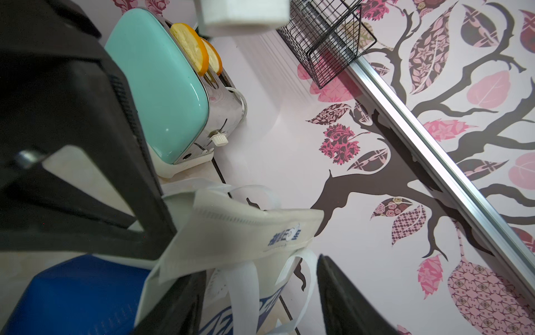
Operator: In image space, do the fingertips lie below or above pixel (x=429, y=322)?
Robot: Above
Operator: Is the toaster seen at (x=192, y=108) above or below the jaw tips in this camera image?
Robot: Above
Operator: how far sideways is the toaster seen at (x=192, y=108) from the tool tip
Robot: 12.0 cm to the left
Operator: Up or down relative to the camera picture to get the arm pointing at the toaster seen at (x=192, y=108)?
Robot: Up
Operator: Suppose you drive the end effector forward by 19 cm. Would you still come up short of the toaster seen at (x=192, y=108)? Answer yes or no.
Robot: Yes
